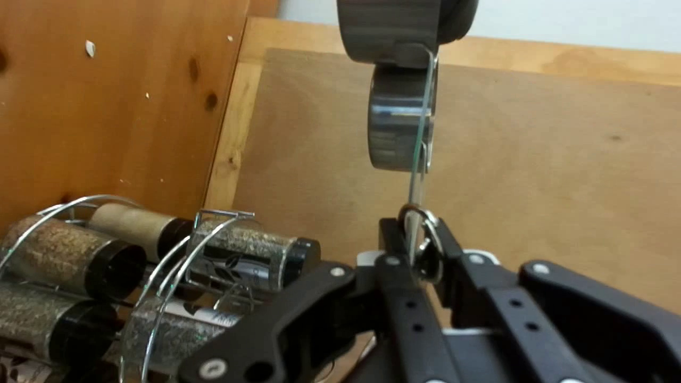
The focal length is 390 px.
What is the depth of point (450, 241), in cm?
14.2
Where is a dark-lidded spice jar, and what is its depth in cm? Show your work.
Location: (67, 256)
Edge pixels: (69, 291), (88, 229)
Size in the image = sqrt((88 - 69)^2 + (291 - 229)^2) = 65 px
True size ≈ 4.4 cm
Depth = focal length * true size / size in the image = 390 * 4.4 / 65 = 26.4 cm
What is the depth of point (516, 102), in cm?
49.5
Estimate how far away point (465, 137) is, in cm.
50.3
